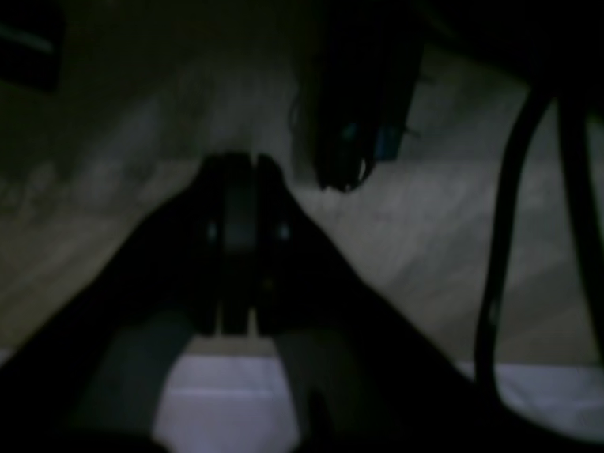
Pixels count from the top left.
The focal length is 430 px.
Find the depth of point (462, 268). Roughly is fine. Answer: 0.94 metres
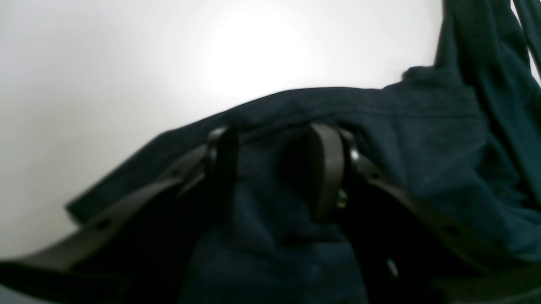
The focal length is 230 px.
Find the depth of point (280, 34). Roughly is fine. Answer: 0.14 metres
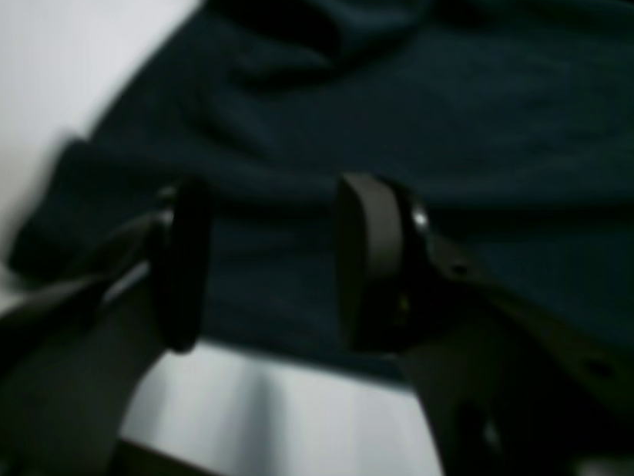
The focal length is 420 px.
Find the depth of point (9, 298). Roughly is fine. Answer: 0.15 metres
